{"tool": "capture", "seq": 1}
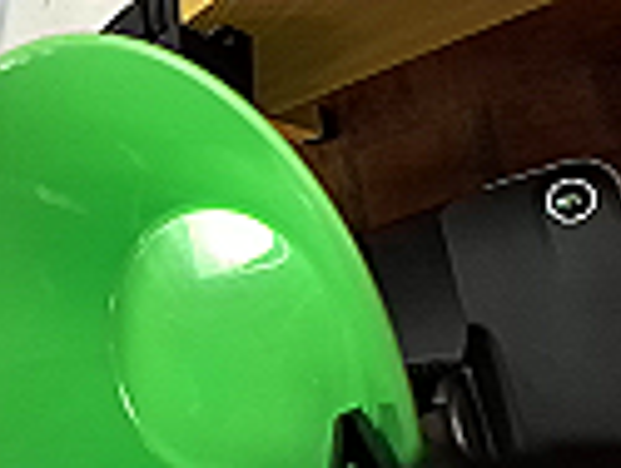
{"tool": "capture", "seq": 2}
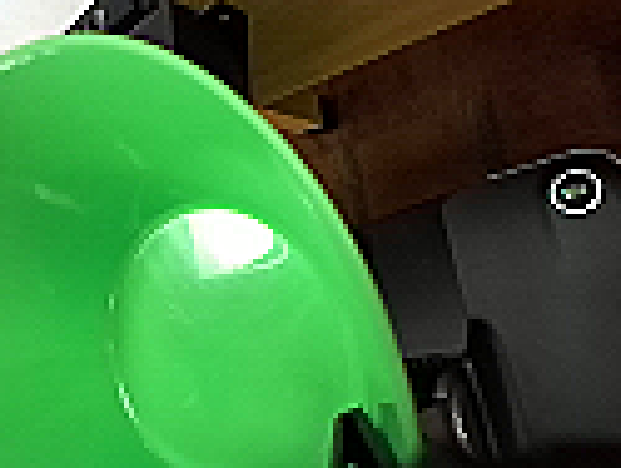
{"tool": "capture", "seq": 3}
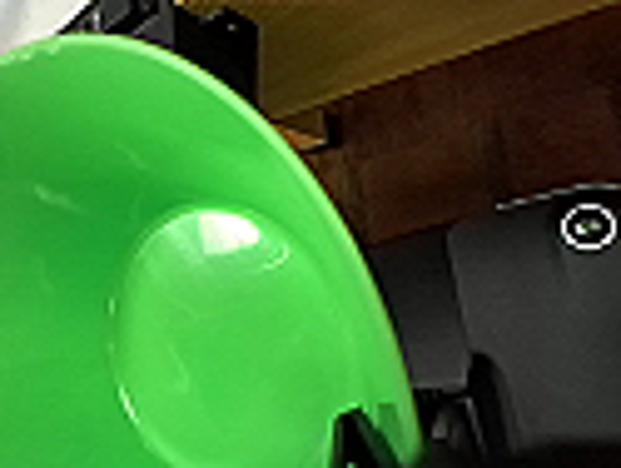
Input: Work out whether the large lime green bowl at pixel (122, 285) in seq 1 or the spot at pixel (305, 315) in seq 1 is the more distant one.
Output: The more distant is the large lime green bowl at pixel (122, 285) in seq 1.
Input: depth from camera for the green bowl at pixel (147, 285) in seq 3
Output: Its depth is about 0.194 meters.
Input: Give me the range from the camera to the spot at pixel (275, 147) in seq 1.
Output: It's roughly 0.118 meters from the lens.
